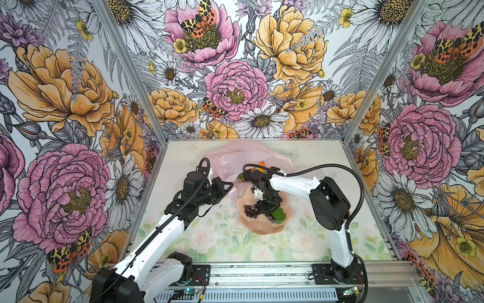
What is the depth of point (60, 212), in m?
0.582
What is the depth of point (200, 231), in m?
0.868
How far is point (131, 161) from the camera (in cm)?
94.0
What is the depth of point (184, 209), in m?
0.540
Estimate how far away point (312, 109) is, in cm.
111.2
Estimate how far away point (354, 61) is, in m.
0.923
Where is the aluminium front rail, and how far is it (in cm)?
(224, 279), 74.8 cm
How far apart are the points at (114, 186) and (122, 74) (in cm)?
51.0
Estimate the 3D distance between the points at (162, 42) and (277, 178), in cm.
78.0
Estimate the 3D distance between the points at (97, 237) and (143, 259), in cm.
43.9
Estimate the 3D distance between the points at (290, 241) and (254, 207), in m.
0.214
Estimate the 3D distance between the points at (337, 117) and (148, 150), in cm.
113.9
